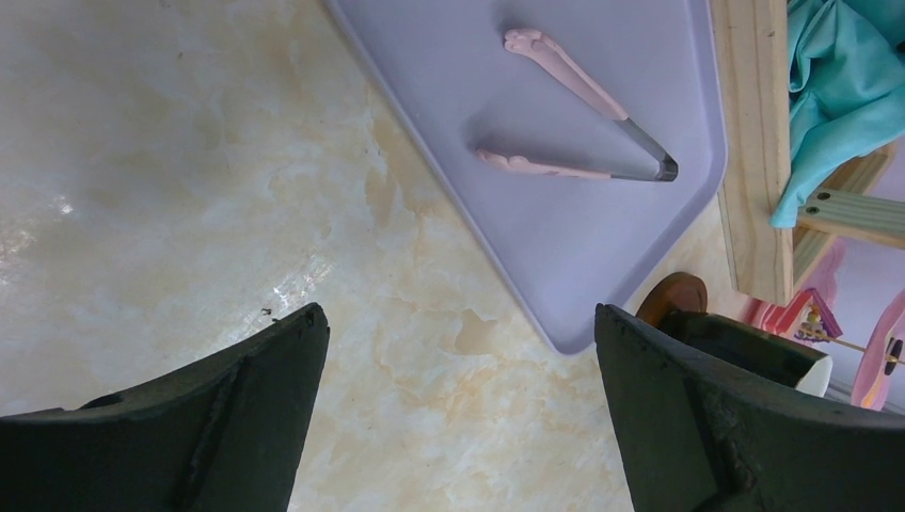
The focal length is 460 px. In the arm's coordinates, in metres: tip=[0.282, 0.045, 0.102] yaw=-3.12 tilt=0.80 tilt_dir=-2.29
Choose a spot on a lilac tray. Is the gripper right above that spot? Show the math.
Lilac tray: at (630, 245)
Going straight down, the gripper lands at: (350, 248)
Offset right in the picture ≈ 0.221 m
Offset up in the picture ≈ -0.035 m
Picture right, in the arm's axes = (cos(yaw), sin(yaw)) = (cos(-3.12), sin(-3.12)) = (-1.000, -0.022)
Picture up, in the arm's axes = (-sin(yaw), cos(yaw)) = (0.022, -1.000)
Move = offset right × picture right + offset up × picture up = 0.221 × (-1.000, -0.022) + (-0.035) × (0.022, -1.000) = (-0.222, 0.030) m
Goal = tip + move = (0.282, 0.045) + (-0.222, 0.030) = (0.060, 0.075) m
Distance to move = √((-0.222)² + 0.030²) = 0.224 m
Lined up (within 0.02 m)? 0.224 ≥ 0.02, so no
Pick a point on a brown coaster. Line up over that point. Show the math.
Brown coaster: at (672, 294)
Going straight down, the gripper lands at: (350, 248)
Offset right in the picture ≈ 0.288 m
Offset up in the picture ≈ -0.090 m
Picture right, in the arm's axes = (cos(yaw), sin(yaw)) = (cos(-3.12), sin(-3.12)) = (-1.000, -0.022)
Picture up, in the arm's axes = (-sin(yaw), cos(yaw)) = (0.022, -1.000)
Move = offset right × picture right + offset up × picture up = 0.288 × (-1.000, -0.022) + (-0.090) × (0.022, -1.000) = (-0.290, 0.084) m
Goal = tip + move = (0.282, 0.045) + (-0.290, 0.084) = (-0.008, 0.129) m
Distance to move = √((-0.290)² + 0.084²) = 0.302 m
Lined up already (within 0.02 m)? 0.302 ≥ 0.02, so no
